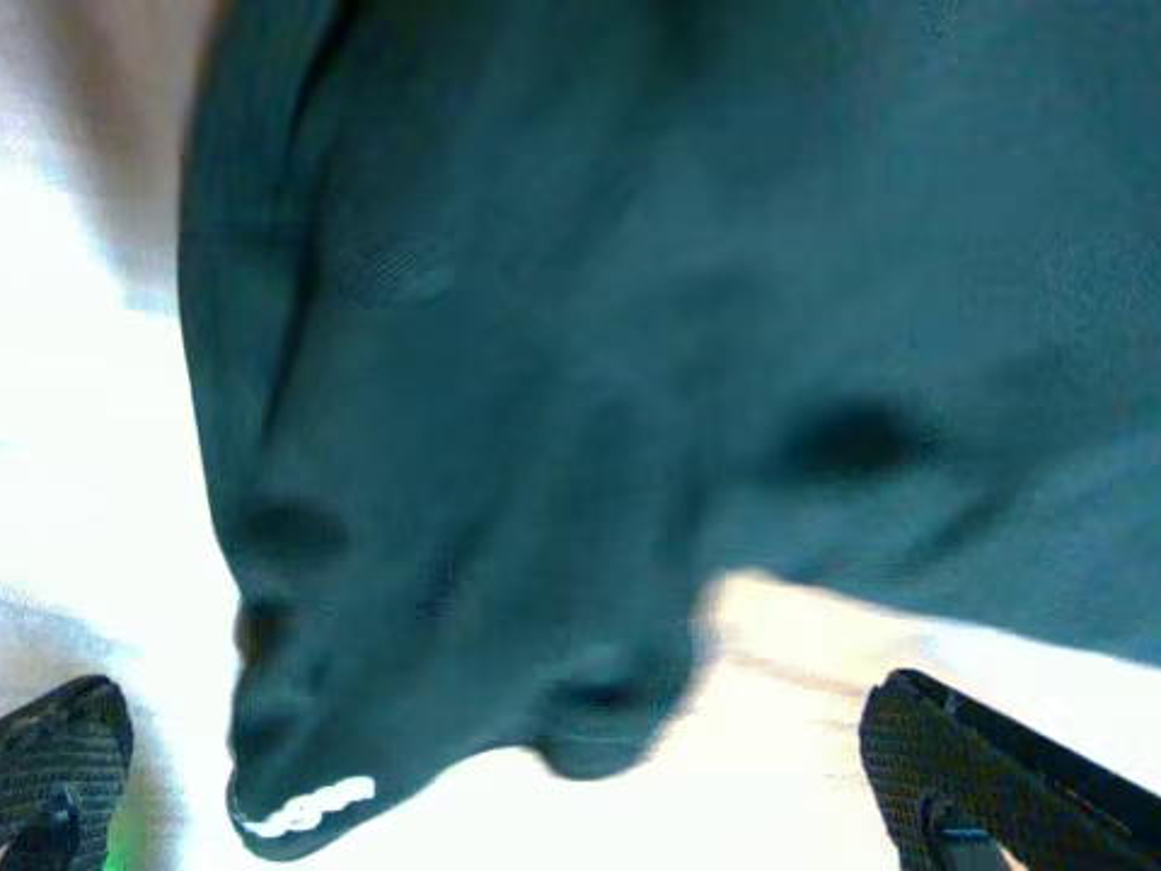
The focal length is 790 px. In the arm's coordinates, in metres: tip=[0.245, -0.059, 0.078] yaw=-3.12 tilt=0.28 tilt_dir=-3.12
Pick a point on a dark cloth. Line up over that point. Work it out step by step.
Dark cloth: pixel (695, 289)
Going straight down, the gripper lands at: (384, 419)
Offset right in the image ~ 0.071 m
Offset up in the image ~ 0.024 m
Image right, in the arm's axes = (cos(yaw), sin(yaw)) = (cos(-3.12), sin(-3.12)) = (-1.000, -0.022)
Image up, in the arm's axes = (-sin(yaw), cos(yaw)) = (0.022, -1.000)
Move = offset right * image right + offset up * image up = 0.071 * (-1.000, -0.022) + 0.024 * (0.022, -1.000) = (-0.070, -0.026) m
Goal = tip + move = (0.245, -0.059) + (-0.070, -0.026) = (0.175, -0.085) m
Length of the move = sqrt((-0.070)**2 + (-0.026)**2) = 0.075 m
Lined up before moving (within 0.02 m)? 0.075 >= 0.02, so no
